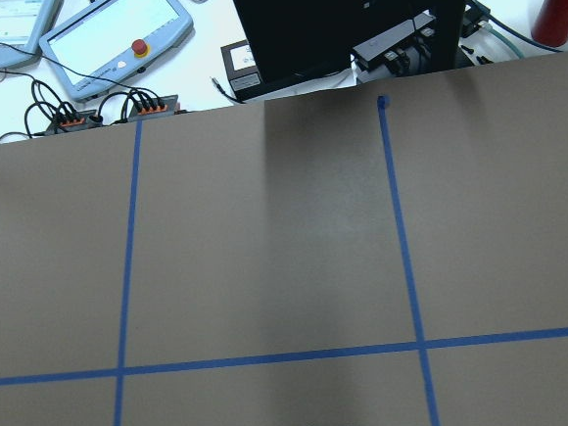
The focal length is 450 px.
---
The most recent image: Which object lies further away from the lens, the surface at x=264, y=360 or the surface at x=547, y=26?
the surface at x=547, y=26
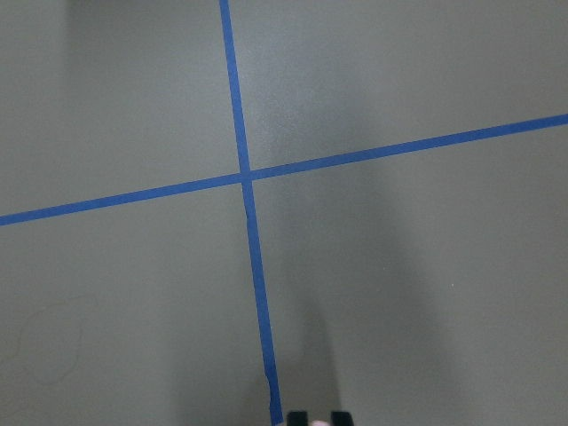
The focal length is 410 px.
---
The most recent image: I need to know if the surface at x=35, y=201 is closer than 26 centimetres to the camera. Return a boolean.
false
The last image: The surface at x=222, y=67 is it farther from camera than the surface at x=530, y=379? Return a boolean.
true
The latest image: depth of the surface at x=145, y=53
45.3 centimetres, roughly.
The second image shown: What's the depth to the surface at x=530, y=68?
I'd say 40.1 centimetres.
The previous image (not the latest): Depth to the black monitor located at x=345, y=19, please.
The depth is 65.0 centimetres.
